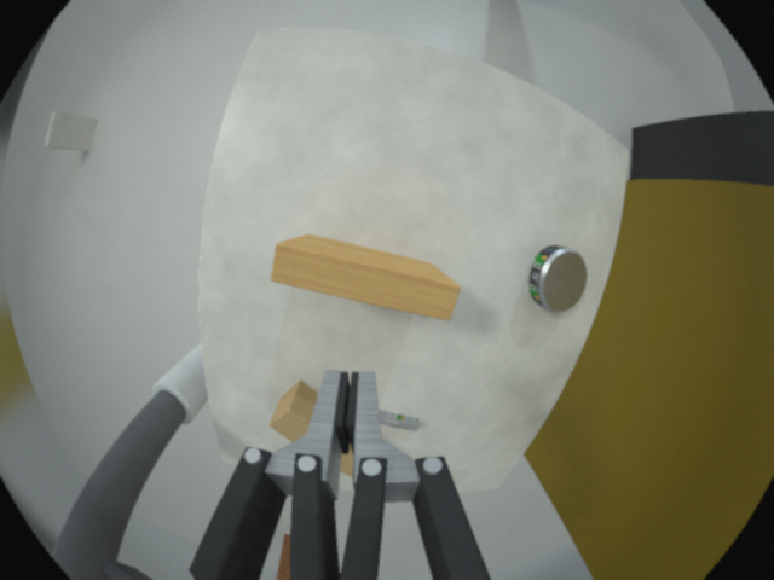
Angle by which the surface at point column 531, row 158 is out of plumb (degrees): 90
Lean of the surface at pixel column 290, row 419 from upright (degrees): 89
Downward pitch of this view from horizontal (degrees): 74
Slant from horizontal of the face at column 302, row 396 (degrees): 90
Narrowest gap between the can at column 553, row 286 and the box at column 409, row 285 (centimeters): 12.9
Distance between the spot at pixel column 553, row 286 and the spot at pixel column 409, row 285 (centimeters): 20.3
